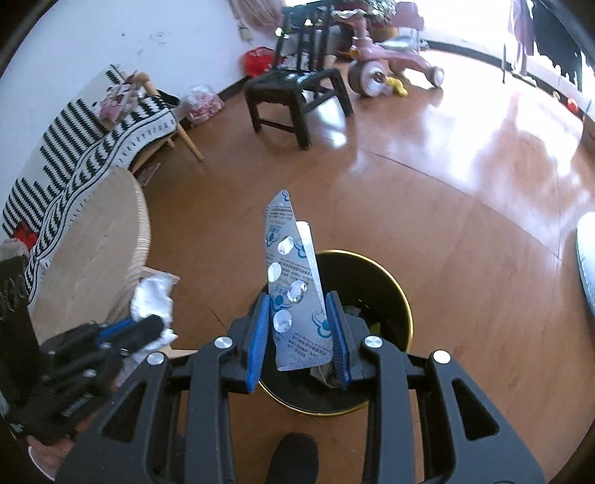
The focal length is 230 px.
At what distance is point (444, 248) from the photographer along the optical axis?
1.767 feet

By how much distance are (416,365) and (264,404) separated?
0.555 m

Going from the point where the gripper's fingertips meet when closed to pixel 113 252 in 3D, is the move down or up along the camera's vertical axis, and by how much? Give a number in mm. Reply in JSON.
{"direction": "up", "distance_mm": 24}

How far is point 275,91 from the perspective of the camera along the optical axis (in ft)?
2.579

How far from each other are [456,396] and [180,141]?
6.354ft

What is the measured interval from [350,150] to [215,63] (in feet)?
5.263

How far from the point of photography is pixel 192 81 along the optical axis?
4.497 ft

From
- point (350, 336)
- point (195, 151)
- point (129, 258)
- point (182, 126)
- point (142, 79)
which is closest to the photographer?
point (350, 336)

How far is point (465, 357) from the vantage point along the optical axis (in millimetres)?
384

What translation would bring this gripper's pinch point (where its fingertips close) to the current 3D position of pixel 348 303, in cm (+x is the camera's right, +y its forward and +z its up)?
(10.8, 35.1, -9.6)

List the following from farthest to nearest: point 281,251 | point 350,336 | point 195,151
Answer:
point 195,151 > point 281,251 > point 350,336

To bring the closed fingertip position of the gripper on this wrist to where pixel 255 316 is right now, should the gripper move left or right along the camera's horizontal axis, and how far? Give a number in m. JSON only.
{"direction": "left", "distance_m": 0.020}

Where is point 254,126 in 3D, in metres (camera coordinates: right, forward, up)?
(-0.238, 1.103, 0.633)

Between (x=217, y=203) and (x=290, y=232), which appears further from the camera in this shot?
(x=217, y=203)

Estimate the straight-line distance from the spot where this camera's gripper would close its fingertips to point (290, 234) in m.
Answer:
0.043

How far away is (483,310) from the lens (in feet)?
1.380

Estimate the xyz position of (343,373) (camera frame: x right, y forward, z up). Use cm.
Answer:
(1.6, 7.0, -4.5)

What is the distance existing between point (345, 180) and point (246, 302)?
0.518 m

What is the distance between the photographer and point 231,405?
19.03 inches

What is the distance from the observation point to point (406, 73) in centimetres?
116.8

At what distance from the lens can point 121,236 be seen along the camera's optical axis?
0.772ft

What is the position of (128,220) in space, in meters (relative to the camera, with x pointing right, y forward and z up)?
(-0.235, 0.250, 0.032)

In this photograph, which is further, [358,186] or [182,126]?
[182,126]

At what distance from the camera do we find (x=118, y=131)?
0.723 meters

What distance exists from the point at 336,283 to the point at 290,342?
13.28 inches

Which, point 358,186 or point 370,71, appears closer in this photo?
point 358,186

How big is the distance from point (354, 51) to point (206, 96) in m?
1.199
